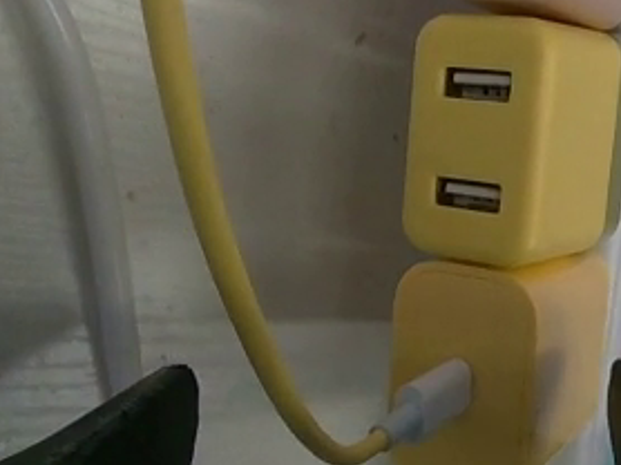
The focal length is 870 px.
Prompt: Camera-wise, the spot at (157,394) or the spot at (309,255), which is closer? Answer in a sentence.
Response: It looks like the spot at (157,394) is nearer.

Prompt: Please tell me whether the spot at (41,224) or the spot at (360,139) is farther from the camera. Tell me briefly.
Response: Looks like the spot at (360,139).

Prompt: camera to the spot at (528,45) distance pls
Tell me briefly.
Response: 132 mm, roughly.

